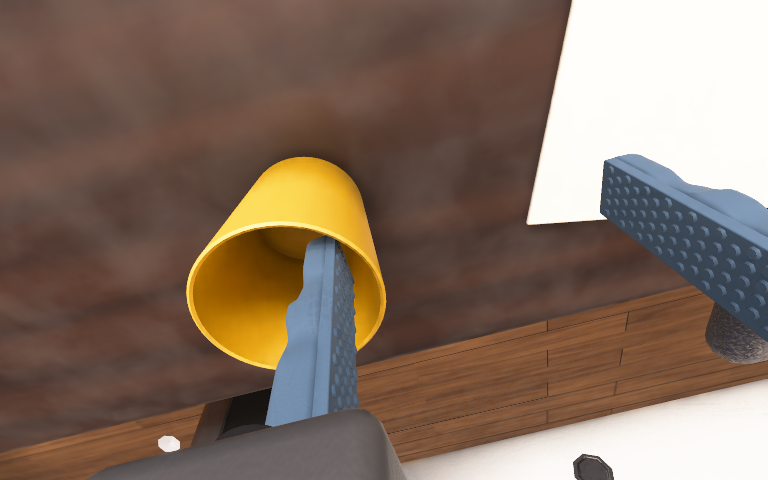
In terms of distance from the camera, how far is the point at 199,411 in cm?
147.1

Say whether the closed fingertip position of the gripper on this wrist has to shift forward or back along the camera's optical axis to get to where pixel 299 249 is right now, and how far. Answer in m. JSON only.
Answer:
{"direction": "forward", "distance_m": 0.065}

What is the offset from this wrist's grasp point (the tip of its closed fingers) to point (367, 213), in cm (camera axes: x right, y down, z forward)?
(0.5, -2.1, 6.8)

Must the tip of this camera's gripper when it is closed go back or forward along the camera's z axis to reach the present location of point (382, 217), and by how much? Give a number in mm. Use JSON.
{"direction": "forward", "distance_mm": 70}

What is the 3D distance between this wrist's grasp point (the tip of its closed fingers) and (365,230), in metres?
0.014

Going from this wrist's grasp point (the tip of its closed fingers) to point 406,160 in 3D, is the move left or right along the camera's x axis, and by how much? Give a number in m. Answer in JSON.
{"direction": "right", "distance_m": 0.026}

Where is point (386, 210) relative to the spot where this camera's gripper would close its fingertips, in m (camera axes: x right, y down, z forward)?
(0.015, -0.022, 0.068)

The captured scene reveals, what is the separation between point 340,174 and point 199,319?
8.9 cm

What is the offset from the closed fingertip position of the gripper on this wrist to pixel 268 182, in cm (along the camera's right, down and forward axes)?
(-3.5, -3.0, 1.5)

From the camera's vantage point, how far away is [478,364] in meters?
1.470

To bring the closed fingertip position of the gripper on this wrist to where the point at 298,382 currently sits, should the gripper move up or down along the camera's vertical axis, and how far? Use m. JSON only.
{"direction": "down", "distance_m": 0.025}

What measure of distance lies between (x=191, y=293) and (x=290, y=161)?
0.079 metres

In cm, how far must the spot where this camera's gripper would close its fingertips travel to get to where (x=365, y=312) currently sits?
3.0

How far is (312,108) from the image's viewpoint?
0.172 meters

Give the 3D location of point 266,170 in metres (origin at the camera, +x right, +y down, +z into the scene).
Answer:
(-0.059, -0.035, 0.181)

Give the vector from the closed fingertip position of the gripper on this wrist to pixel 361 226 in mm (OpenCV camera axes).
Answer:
(5, -11, 6)

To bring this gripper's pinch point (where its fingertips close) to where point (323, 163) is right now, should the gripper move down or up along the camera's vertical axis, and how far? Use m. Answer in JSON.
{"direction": "up", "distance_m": 0.044}

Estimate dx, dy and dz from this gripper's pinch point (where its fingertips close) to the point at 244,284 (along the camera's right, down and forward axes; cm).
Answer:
(-5.0, 1.5, 2.9)

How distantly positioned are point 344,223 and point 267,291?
0.070 meters

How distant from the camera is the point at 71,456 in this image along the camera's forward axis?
5.100 feet
